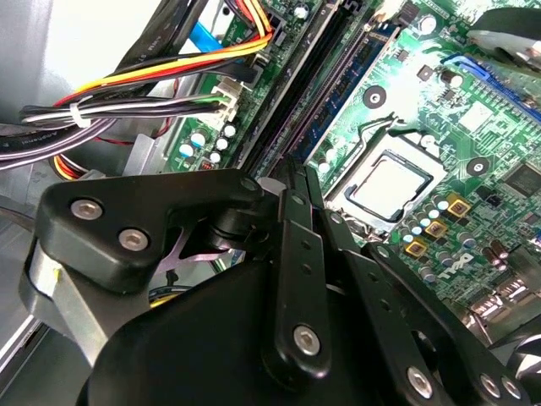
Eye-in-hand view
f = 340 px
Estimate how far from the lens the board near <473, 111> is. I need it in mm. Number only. 173
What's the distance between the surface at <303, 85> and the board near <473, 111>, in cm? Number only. 9.1
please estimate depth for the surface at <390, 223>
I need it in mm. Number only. 207
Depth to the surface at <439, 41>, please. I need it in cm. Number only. 15.7
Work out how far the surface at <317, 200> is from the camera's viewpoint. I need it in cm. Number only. 14.2
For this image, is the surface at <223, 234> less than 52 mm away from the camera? No.
